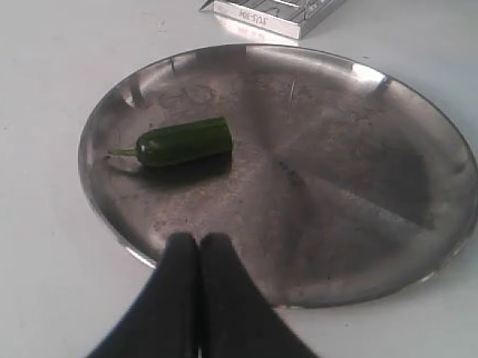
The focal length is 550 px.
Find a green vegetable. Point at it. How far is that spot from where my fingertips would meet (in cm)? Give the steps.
Where the fingertips would meet: pixel (198, 273), depth ≈ 12.0 cm
Green vegetable: pixel (168, 146), depth ≈ 35.3 cm
Ahead = object depth - fingertip depth = 35.3 - 12.0 = 23.3 cm
Right of the fingertips ≈ -1.6 cm
Down from the fingertips ≈ -2.0 cm
Total distance = √(ahead² + right² + down²) = √(23.3² + (-1.6)² + (-2.0)²) = 23.4 cm
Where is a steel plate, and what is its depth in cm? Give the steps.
Pixel: (347, 196)
Edge pixels: (94, 110), (469, 234)
Span in pixels = √((469 - 94)² + (234 - 110)²) = 395 px
True span ≈ 25.1 cm
Depth = focal length · true span / span in pixels = 550 · 25.1 / 395 = 34.9 cm
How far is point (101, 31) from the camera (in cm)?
53.2
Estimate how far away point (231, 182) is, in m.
0.353
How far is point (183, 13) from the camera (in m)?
0.570
